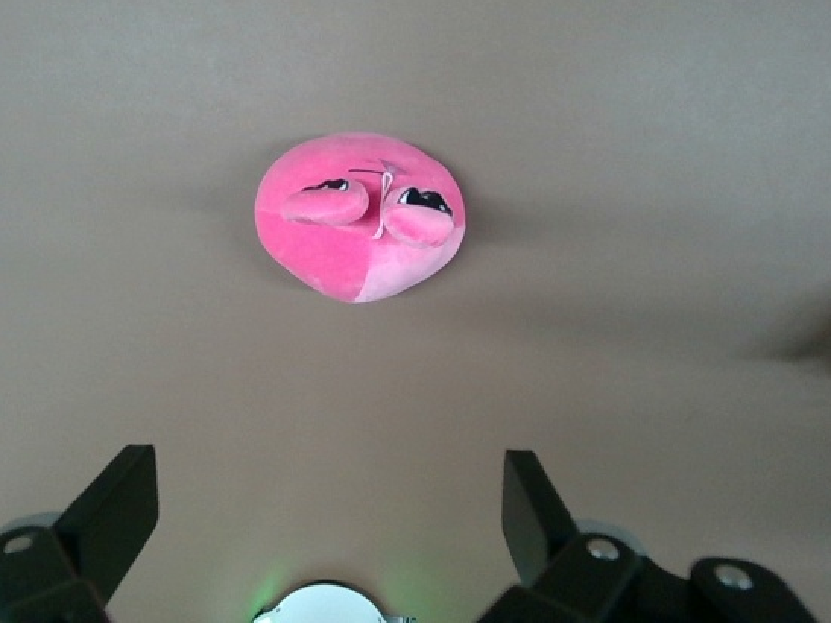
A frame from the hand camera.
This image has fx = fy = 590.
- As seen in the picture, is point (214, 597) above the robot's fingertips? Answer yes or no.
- no
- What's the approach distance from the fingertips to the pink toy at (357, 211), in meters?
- 0.26 meters
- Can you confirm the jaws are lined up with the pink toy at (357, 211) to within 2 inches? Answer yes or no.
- no
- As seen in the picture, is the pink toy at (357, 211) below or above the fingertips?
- above
